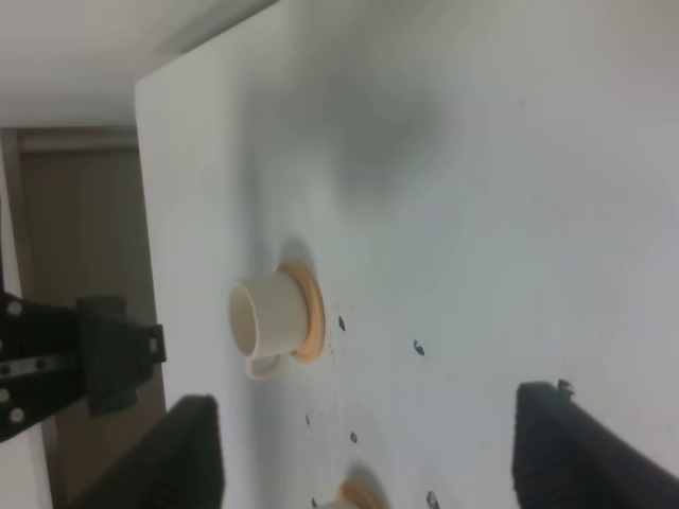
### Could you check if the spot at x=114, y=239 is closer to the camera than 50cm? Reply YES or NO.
NO

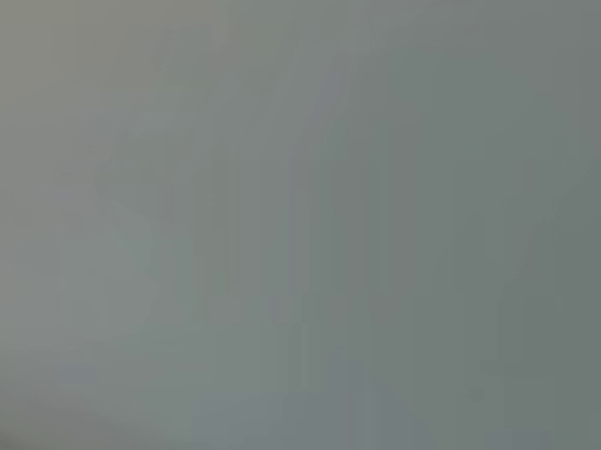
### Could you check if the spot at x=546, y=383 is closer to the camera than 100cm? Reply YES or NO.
YES

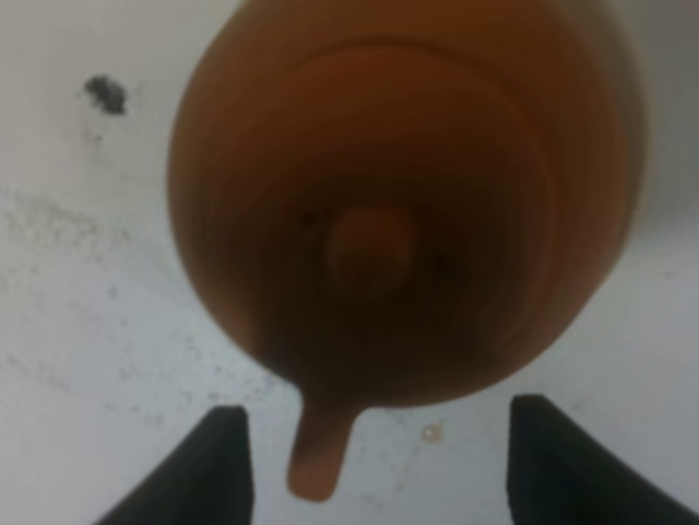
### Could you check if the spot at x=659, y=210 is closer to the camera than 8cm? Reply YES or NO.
NO

